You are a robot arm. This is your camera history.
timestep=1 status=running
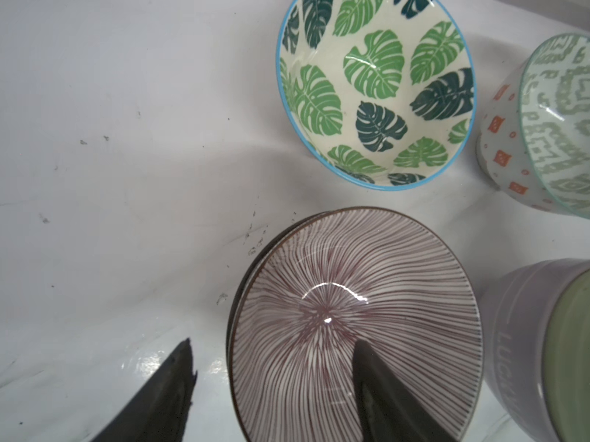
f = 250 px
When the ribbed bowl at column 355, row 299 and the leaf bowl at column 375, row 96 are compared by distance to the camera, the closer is the ribbed bowl.
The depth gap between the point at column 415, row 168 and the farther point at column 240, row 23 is 0.024 metres.
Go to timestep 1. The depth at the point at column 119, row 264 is 0.146 metres.
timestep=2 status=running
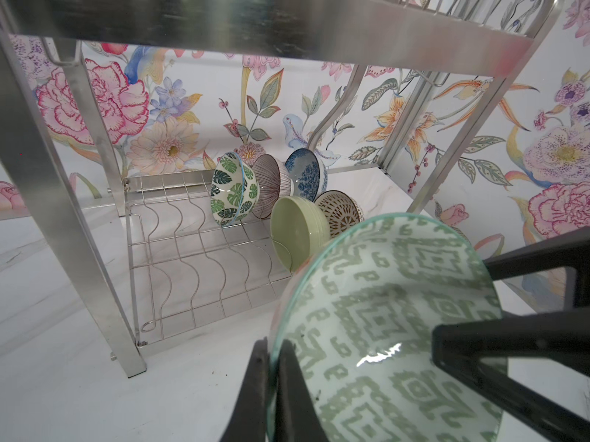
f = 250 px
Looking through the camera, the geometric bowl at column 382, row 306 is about 0.146 metres away.
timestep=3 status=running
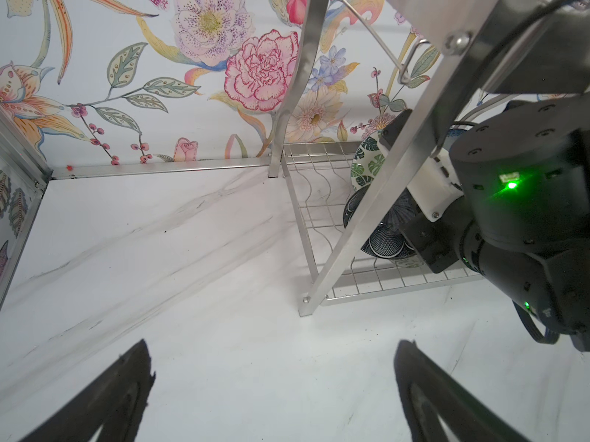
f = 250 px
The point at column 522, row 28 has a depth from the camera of 0.104 metres.
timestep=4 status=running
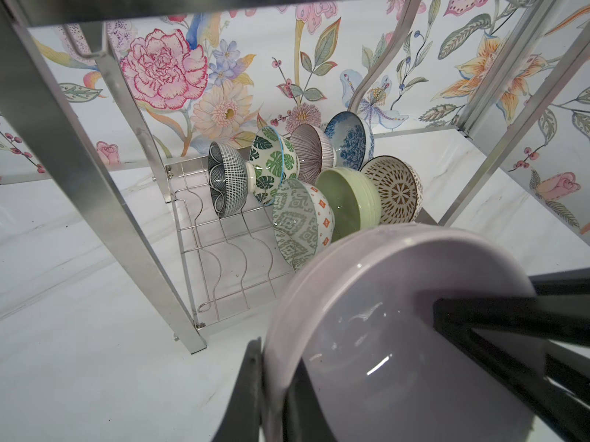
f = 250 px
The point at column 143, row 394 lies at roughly 0.285 metres from the camera.
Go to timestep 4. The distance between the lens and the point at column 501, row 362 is 0.112 metres.
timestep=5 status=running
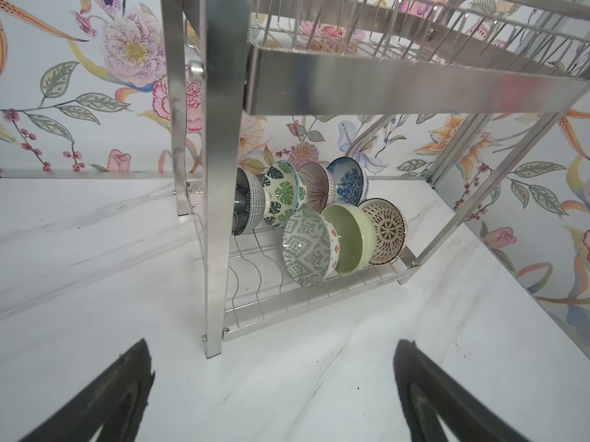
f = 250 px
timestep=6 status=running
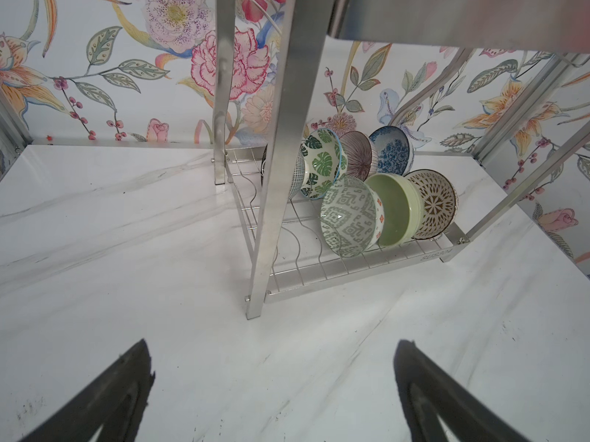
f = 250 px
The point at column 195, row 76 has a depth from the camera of 0.492 metres.
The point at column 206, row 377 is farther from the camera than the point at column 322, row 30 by 0.189 metres.
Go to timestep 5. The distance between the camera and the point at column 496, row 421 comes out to 0.066 metres.
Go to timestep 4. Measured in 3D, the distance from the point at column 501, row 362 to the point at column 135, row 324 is 0.383 metres.
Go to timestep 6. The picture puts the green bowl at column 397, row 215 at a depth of 0.396 metres.
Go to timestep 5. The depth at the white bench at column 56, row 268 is 0.361 metres.
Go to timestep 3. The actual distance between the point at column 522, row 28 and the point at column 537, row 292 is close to 0.139 metres.
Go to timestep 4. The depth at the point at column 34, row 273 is 0.350 metres.
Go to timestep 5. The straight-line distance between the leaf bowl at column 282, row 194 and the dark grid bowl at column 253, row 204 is 0.135 metres.
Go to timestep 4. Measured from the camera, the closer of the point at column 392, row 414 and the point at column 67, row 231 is the point at column 392, row 414.
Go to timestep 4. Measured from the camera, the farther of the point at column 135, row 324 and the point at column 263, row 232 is the point at column 263, row 232.
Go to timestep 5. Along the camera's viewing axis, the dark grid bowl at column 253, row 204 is 0.397 metres out.
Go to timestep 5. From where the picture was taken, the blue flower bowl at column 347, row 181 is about 0.570 metres away.
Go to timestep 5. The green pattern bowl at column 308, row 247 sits 0.459 metres from the camera.
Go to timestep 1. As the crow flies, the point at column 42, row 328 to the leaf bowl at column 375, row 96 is 0.261 metres.
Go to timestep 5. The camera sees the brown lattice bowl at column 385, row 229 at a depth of 0.462 metres.
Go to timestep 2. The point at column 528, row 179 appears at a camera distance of 0.572 metres.
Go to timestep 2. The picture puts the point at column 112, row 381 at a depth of 0.280 metres.
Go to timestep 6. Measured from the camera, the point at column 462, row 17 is 0.129 metres away.
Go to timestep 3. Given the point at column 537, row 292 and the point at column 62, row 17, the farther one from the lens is the point at column 62, row 17.
